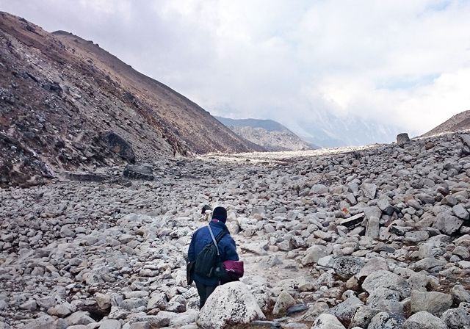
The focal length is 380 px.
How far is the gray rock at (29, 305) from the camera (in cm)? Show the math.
Opposite edges: (19, 305), (37, 305)
Actual size ≈ 31.3 cm
Apparent size = 37 - 19 = 18 px
Depth = focal length × actual size / apparent size = 380 × 31.3 / 18 = 660.8 cm
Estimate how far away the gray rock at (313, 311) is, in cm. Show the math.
Opposite edges: (301, 321), (326, 302)
Actual size ≈ 42.4 cm
Apparent size = √((326 - 301)² + (321 - 302)²) = 31 px
Depth = focal length × actual size / apparent size = 380 × 42.4 / 31 = 519.7 cm
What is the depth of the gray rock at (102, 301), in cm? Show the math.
Opposite edges: (102, 293), (102, 309)
Actual size ≈ 29.3 cm
Apparent size = 309 - 293 = 16 px
Depth = focal length × actual size / apparent size = 380 × 29.3 / 16 = 695.9 cm
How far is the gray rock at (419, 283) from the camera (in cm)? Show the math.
Opposite edges: (406, 280), (429, 280)
Actual size ≈ 31.9 cm
Apparent size = 429 - 406 = 23 px
Depth = focal length × actual size / apparent size = 380 × 31.9 / 23 = 527.0 cm
